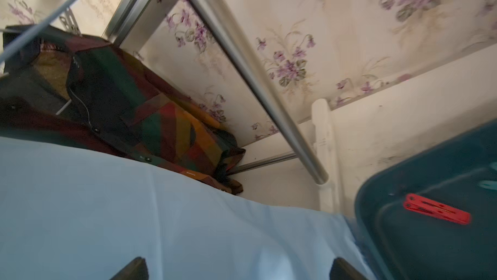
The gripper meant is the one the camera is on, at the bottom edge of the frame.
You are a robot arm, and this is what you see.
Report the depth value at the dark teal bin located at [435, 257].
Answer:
21.4 centimeters
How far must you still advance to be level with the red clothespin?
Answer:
12.4 centimeters
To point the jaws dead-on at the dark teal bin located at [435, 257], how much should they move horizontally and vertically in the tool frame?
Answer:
right: 23.2 centimeters; down: 10.0 centimeters
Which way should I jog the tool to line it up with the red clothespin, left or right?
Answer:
right
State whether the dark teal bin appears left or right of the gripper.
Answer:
right
